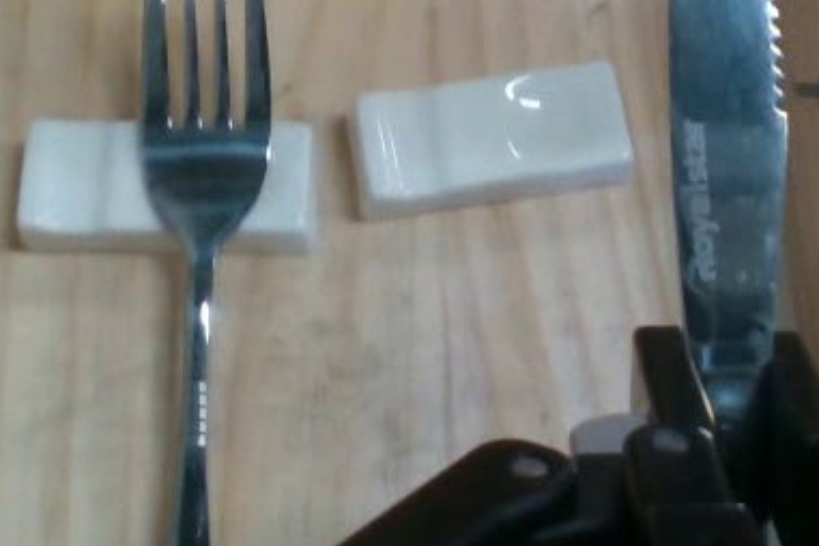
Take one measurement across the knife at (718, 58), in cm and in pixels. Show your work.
Real size ≈ 1.4 cm
Endpoints: (669, 60), (778, 56)
Size in the image = √((778 - 669)² + (60 - 56)²) = 109 px
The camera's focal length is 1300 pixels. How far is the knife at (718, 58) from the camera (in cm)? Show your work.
Depth = focal length · real size / size in the image = 1300 · 1.4 / 109 = 16.7 cm
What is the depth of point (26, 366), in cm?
33.5
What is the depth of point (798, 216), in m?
0.359
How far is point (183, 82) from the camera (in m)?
0.339
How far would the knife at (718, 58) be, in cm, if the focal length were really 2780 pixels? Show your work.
Depth = focal length · real size / size in the image = 2780 · 1.4 / 109 = 35.7 cm
